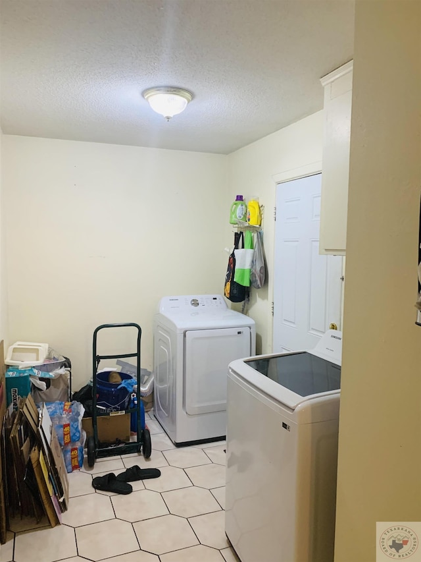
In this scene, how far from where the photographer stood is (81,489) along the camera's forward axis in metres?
2.62

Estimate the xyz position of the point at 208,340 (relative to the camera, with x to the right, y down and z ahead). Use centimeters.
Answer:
(-1, 45, 318)

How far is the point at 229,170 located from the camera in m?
3.97

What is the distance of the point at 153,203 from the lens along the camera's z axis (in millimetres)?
3797

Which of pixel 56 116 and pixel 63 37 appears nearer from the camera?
pixel 63 37

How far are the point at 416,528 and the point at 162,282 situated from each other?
3090mm

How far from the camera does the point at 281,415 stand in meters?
1.63

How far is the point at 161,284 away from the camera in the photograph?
388 cm

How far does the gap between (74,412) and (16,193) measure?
5.91 feet

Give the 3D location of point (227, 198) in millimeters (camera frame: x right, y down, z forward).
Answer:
(162, -793, 4023)

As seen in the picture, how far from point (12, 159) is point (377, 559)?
348 centimetres

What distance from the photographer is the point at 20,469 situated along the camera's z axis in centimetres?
224

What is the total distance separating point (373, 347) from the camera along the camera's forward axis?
1125mm

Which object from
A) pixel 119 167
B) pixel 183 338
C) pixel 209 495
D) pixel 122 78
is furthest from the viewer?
pixel 119 167

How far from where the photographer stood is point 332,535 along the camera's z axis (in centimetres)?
164

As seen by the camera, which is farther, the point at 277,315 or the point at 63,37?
the point at 277,315

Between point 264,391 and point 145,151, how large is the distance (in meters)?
2.68

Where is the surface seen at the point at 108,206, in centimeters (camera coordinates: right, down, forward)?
(-89, -65, 366)

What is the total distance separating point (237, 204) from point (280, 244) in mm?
605

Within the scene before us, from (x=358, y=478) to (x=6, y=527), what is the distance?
1.95m

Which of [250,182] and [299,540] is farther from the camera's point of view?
[250,182]

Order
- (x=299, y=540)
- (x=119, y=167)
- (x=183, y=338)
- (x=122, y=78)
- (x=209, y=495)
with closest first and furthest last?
(x=299, y=540) < (x=122, y=78) < (x=209, y=495) < (x=183, y=338) < (x=119, y=167)

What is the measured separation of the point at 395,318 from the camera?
41.3 inches
